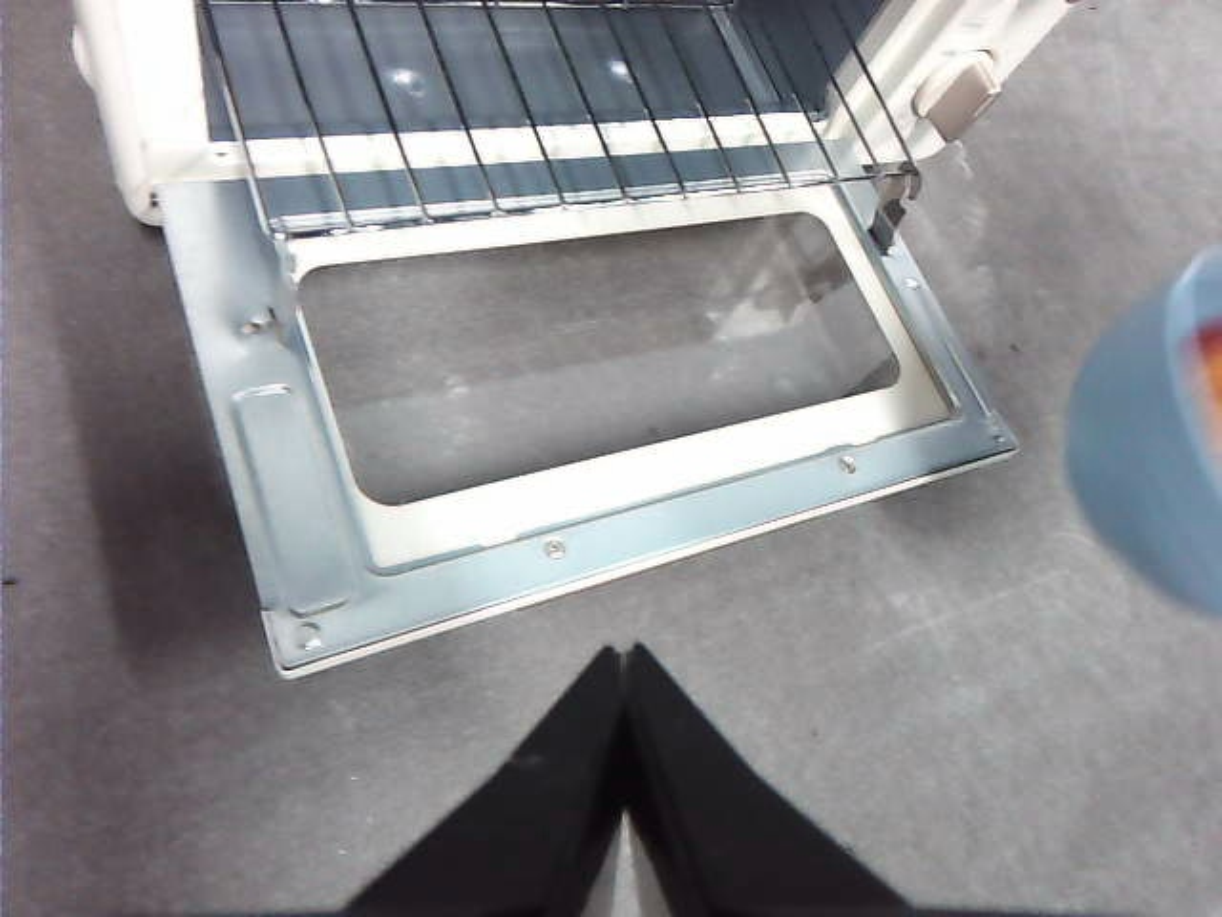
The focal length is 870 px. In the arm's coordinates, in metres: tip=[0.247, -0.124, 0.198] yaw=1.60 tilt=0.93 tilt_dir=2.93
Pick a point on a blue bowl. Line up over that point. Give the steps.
Blue bowl: at (1142, 459)
Spot straight below the gripper: (457, 836)
Offset right in the picture ≈ 0.193 m
Offset up in the picture ≈ 0.103 m
Picture right, in the arm's axes = (cos(yaw), sin(yaw)) = (cos(1.60), sin(1.60)) = (-0.029, 1.000)
Picture up, in the arm's axes = (-sin(yaw), cos(yaw)) = (-1.000, -0.029)
Move = offset right × picture right + offset up × picture up = 0.193 × (-0.029, 1.000) + 0.103 × (-1.000, -0.029) = (-0.109, 0.190) m
Target = tip + move = (0.247, -0.124) + (-0.109, 0.190) = (0.138, 0.066) m
Distance to move = √((-0.109)² + 0.190²) = 0.219 m
Lined up to begin with (within 0.02 m)? 0.219 ≥ 0.02, so no
